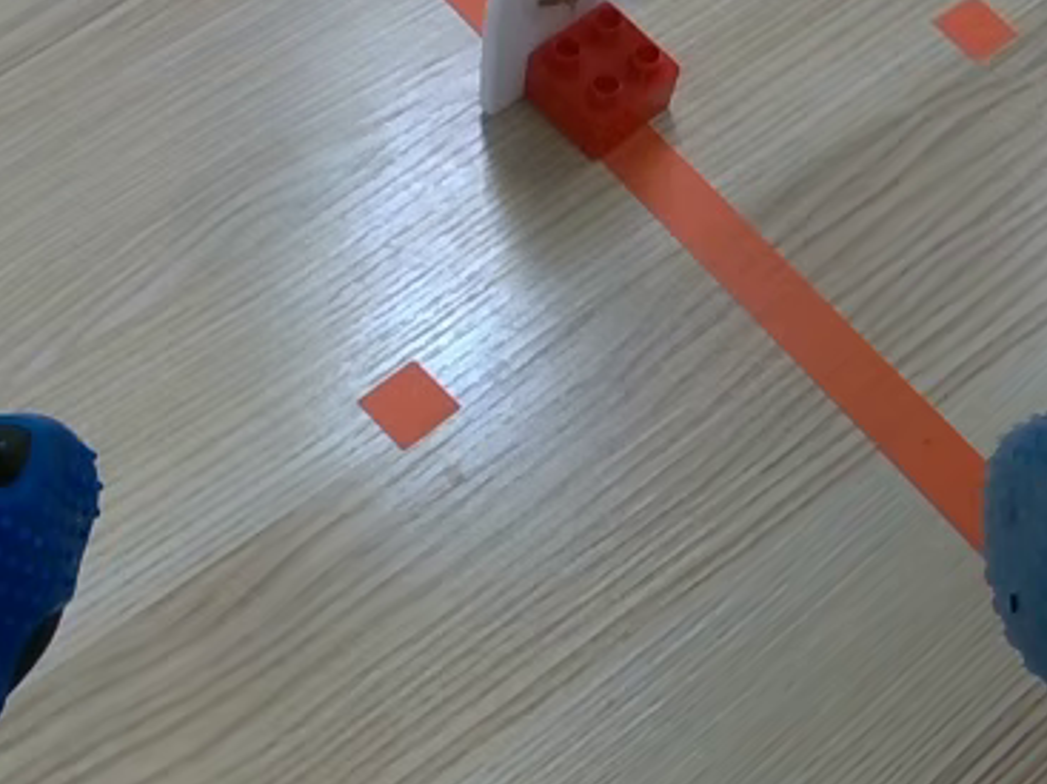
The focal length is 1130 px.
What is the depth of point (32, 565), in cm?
10.0
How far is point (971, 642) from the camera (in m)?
0.275
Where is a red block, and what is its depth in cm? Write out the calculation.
Position in the image: (597, 75)
Opposite edges: (556, 34), (645, 123)
Size in the image = √((645 − 556)² + (123 − 34)²) = 126 px
Actual size ≈ 3.7 cm
Distance = focal length × actual size ÷ size in the image = 1130 × 3.7 ÷ 126 = 33.2 cm
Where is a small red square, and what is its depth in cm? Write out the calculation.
Position in the image: (406, 403)
Opposite edges: (384, 429), (434, 379)
Size in the image = √((434 − 384)² + (429 − 379)²) = 71 px
Actual size ≈ 2.0 cm
Distance = focal length × actual size ÷ size in the image = 1130 × 2.0 ÷ 71 = 31.8 cm
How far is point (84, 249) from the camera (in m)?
0.331
